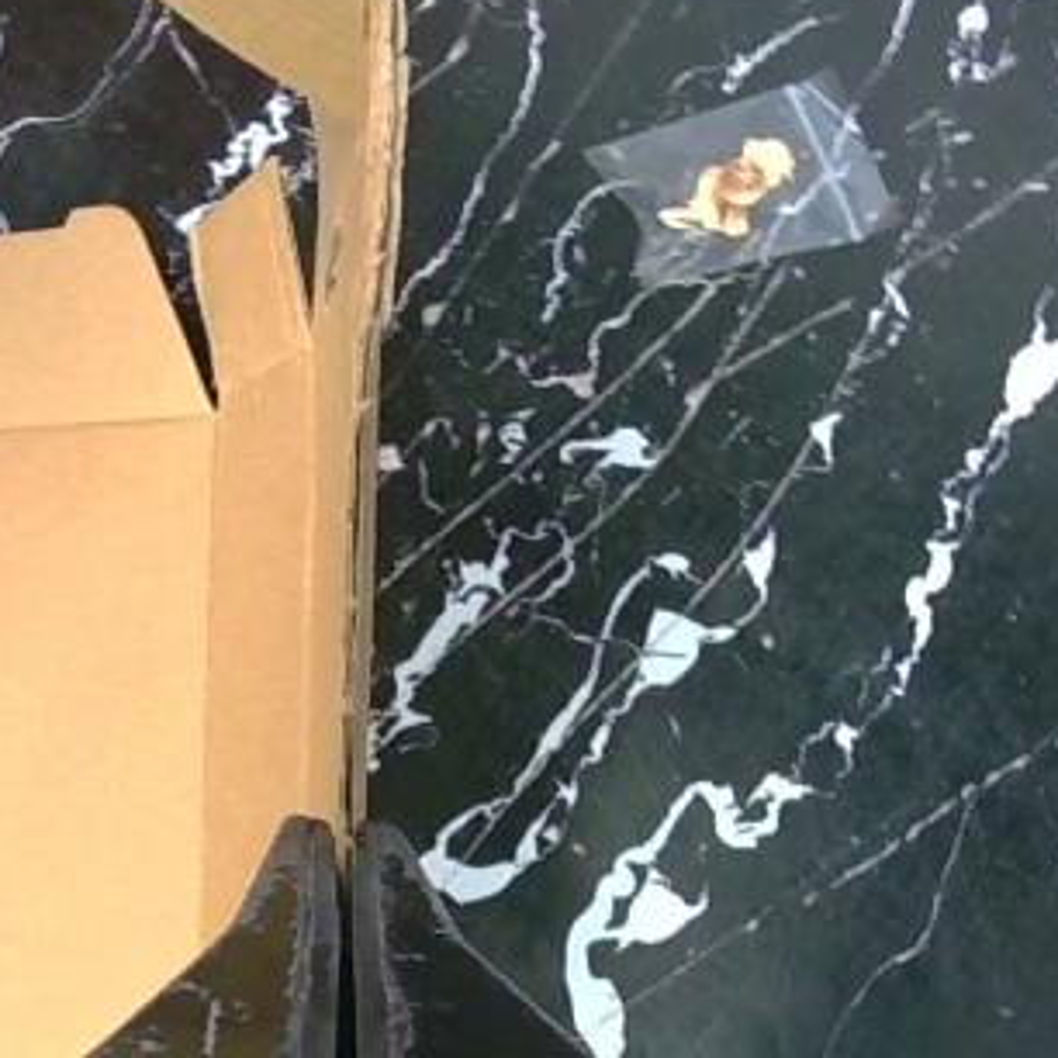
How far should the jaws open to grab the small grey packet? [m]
0.039
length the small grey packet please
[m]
0.057
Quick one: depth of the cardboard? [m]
0.319
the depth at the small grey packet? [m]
0.319
